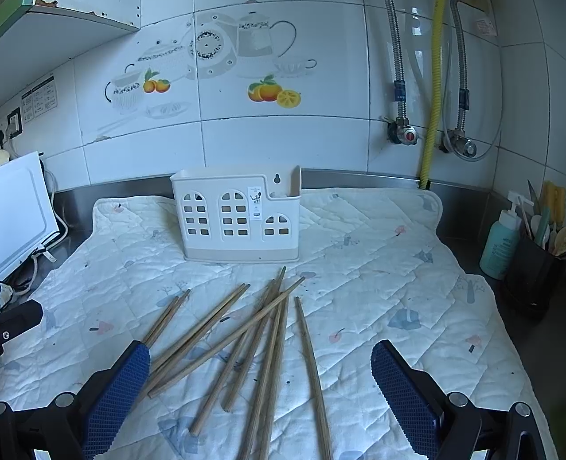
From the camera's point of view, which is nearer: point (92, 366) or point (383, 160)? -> point (92, 366)
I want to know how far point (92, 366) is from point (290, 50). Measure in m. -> ~0.588m
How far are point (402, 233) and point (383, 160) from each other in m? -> ~0.152m
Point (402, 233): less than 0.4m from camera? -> no
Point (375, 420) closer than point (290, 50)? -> yes
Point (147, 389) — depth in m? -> ~0.211m
